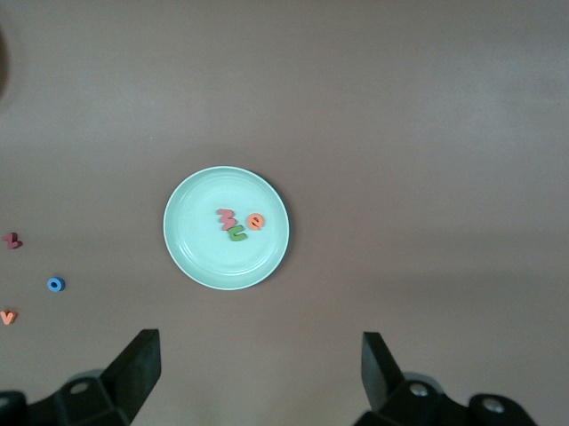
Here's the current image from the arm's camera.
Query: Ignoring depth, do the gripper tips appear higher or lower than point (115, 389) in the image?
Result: In the image, the gripper tips appear higher than point (115, 389).
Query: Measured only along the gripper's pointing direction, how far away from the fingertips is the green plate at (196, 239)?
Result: About 39.9 cm along the axis.
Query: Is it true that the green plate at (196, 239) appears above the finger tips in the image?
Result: Yes.
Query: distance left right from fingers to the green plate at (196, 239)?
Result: My estimate is 13.3 cm to the left.
